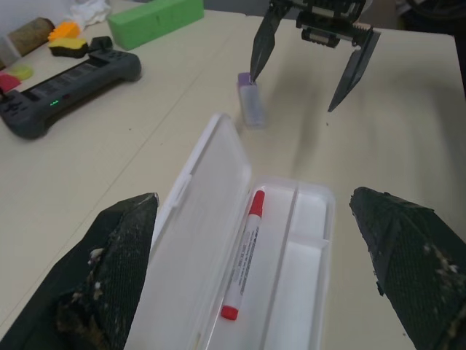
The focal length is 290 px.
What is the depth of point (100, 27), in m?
0.610
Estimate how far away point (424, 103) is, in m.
0.387
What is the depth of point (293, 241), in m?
0.268
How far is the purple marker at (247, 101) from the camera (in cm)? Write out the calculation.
Actual size ≈ 2.8 cm
Opposite edges: (240, 103), (260, 98)
Size in the image = √((260 - 240)² + (103 - 98)²) = 21 px
Distance from the camera = focal length · actual size / size in the image = 290 · 2.8 / 21 = 38.7 cm
